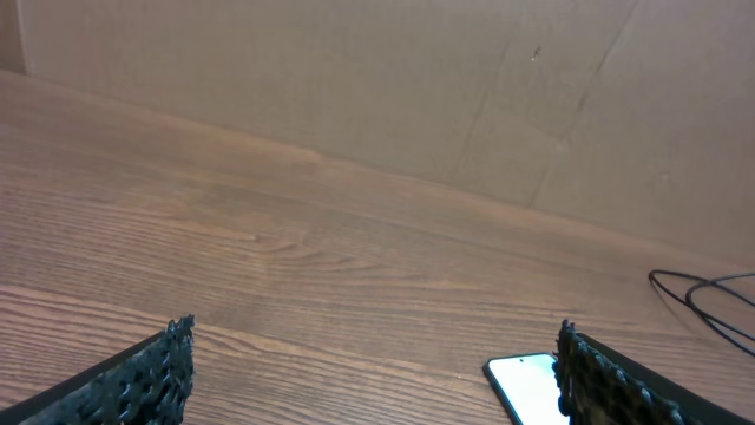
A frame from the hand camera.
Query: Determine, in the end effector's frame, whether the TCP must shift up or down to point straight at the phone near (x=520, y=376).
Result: Down.
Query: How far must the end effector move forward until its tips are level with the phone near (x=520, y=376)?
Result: Approx. 0.156 m.
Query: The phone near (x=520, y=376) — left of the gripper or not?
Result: Nope.
